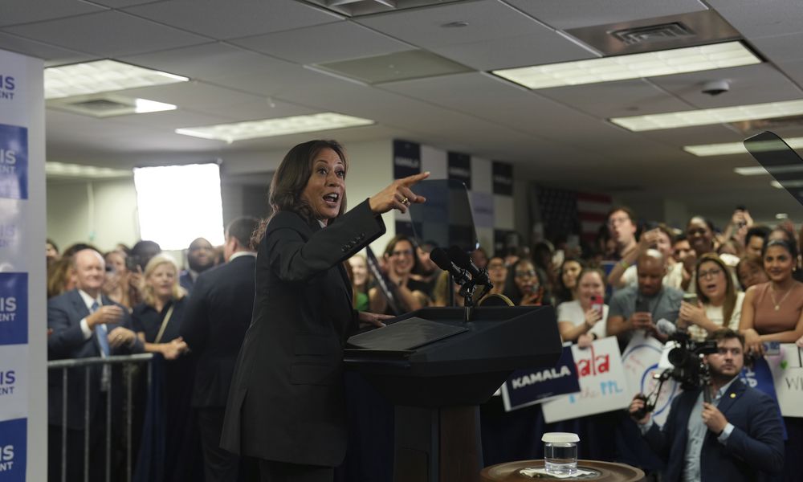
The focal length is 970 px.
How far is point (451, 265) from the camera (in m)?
2.203
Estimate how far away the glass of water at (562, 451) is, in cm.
218.6
